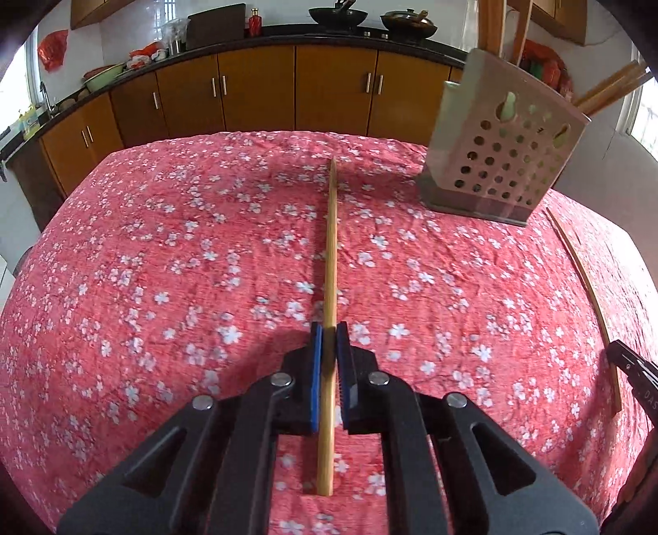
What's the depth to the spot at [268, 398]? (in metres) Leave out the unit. 0.066
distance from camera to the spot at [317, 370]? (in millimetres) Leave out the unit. 84
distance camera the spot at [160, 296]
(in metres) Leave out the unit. 0.135
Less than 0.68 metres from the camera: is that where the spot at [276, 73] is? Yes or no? no
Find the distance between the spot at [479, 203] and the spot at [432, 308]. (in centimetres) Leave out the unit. 12.1
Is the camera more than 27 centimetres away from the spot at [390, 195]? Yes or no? no
